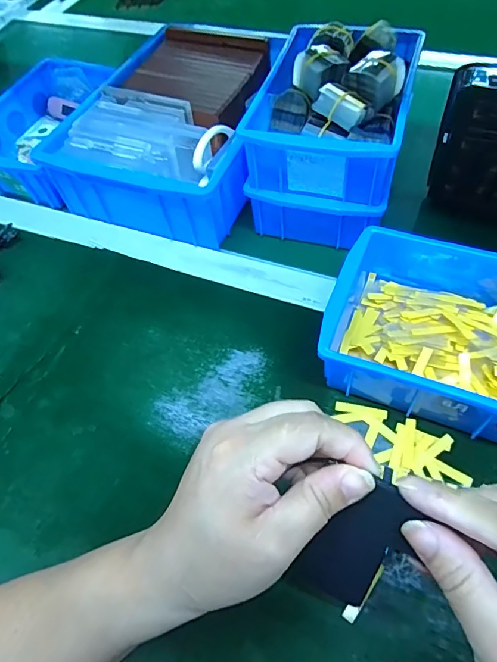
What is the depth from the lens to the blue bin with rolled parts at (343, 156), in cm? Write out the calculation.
Edges: (238, 126), (405, 126)
True size across the view ≈ 15.7 cm
Size in the image = 405 − 238 = 167 px
Focal length ≈ 440 px
Distance from the camera = focal length × true size ÷ size in the image = 440 × 15.7 ÷ 167 = 41.4 cm
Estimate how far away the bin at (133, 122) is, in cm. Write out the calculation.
Edges: (31, 156), (243, 191)
True size across the view ≈ 24.8 cm
Size in the image = √((243 − 31)² + (191 − 156)²) = 215 px
Distance from the camera = focal length × true size ÷ size in the image = 440 × 24.8 ÷ 215 = 50.8 cm
